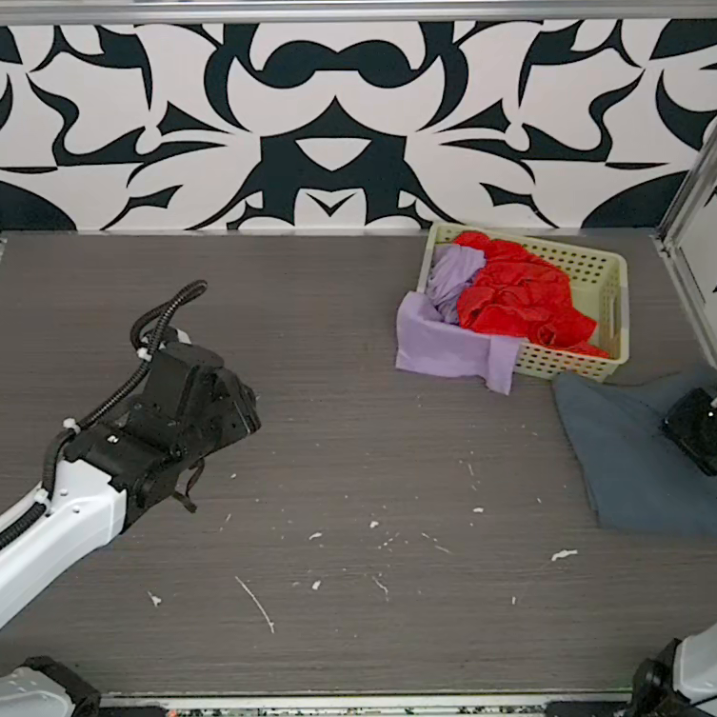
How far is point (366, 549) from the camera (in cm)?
89.5
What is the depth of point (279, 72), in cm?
105.5
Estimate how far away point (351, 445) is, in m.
0.982
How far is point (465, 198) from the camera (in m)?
1.233
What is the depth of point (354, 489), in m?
0.942
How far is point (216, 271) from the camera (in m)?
1.258
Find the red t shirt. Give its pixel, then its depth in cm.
(520, 293), 102.4 cm
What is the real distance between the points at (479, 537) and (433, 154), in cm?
59.7
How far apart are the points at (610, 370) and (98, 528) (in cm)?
74.1
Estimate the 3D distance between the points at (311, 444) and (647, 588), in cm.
44.2
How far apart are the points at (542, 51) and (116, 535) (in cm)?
85.7
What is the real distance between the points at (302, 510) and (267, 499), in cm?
4.8
